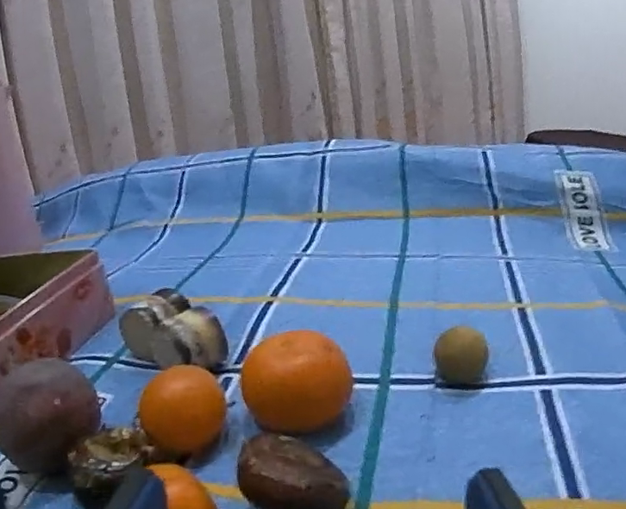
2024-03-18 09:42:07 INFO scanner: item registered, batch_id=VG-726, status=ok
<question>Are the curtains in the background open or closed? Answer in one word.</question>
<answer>Closed</answer>
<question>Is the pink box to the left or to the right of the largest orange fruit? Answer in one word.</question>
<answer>Left</answer>
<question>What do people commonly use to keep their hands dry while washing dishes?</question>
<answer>Rubber gloves</answer>
<question>is the surface at [260, 97] closer than 79 centimeters to the camera
Reply YES or NO.</question>
<answer>NO</answer>
<question>hey which is further back, the surface at [579, 107] or the spot at pixel [291, 474]</question>
<answer>the surface at [579, 107]</answer>
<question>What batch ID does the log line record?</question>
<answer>VG-726</answer>
<question>How far back from the lens is the surface at [309, 220]?</question>
<answer>approximately 48.0 centimeters</answer>
<question>Between the surface at [363, 399] and the surface at [622, 290], which is further from where the shot was taken?</question>
<answer>the surface at [622, 290]</answer>
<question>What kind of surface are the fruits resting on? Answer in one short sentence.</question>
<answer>They are on a blue cloth with a pattern of crossing stripes.</answer>
